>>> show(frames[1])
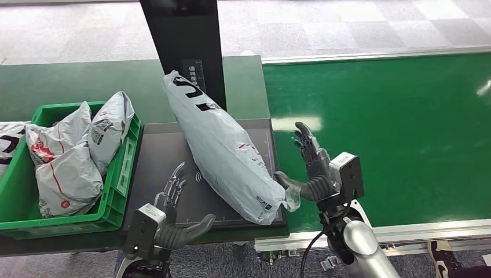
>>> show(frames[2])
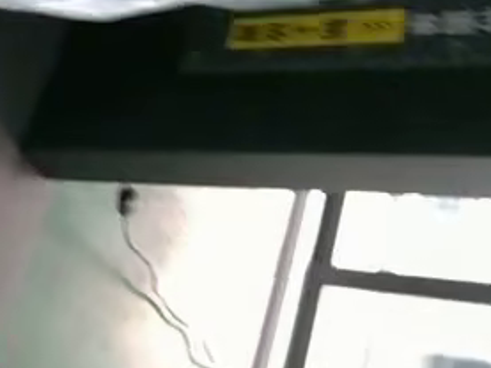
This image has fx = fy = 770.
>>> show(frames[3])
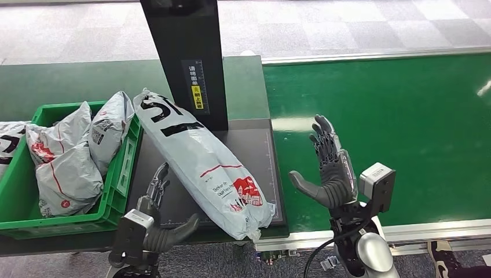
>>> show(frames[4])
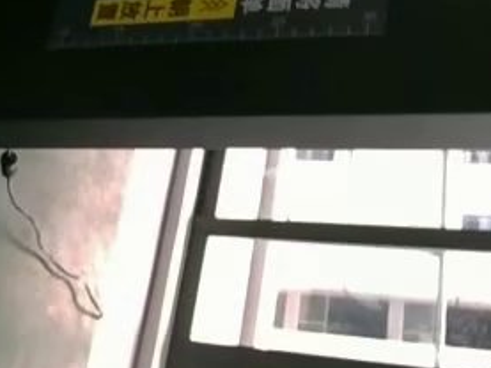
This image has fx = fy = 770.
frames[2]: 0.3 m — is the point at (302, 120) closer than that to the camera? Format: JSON {"answer": false}
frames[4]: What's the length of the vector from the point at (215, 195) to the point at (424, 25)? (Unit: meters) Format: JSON {"answer_m": 3.339}
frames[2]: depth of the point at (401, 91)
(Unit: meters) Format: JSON {"answer_m": 0.402}
